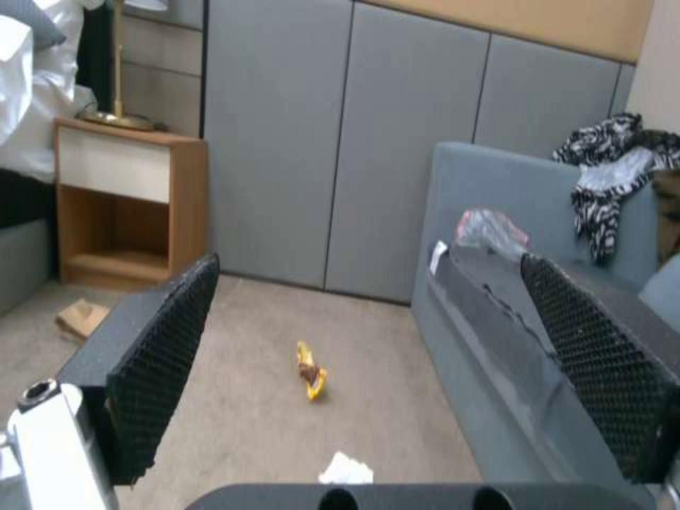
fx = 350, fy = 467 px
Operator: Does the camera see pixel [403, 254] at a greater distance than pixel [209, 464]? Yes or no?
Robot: yes
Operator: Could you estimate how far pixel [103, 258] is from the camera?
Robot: 1.31 m
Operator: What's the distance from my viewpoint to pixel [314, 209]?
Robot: 1.53 m
